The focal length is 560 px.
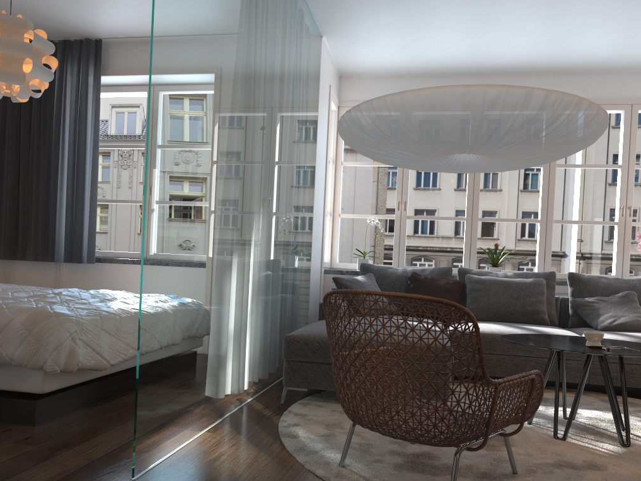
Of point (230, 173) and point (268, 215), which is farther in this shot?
point (268, 215)

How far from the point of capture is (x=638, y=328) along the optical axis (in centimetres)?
416

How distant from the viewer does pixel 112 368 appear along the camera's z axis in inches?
120

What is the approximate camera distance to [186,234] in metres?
2.33

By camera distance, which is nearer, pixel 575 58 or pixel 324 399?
pixel 324 399

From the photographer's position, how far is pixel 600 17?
432 centimetres

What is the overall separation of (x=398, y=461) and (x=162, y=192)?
1.42 metres

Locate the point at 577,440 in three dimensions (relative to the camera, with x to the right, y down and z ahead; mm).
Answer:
(1260, 980, 2673)

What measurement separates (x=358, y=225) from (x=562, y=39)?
2311 inches

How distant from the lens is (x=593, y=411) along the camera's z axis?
3.32 m

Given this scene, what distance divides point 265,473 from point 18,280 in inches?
168

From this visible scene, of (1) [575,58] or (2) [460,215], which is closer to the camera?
(1) [575,58]

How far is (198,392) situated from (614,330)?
10.6ft

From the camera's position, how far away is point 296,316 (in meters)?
4.33

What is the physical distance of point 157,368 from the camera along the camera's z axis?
2092mm

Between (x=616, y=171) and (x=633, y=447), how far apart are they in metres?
54.1

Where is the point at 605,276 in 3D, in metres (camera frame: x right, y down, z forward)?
(2.67, 0.34, 5.21)

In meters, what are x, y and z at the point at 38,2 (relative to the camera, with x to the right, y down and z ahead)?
(-2.23, -1.87, 4.54)

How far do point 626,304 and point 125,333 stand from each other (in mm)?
3754

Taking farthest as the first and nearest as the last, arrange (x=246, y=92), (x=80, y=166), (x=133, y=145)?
(x=133, y=145), (x=80, y=166), (x=246, y=92)

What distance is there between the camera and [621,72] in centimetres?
532

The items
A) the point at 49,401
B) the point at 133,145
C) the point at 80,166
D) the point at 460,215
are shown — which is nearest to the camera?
the point at 49,401

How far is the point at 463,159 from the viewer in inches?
132
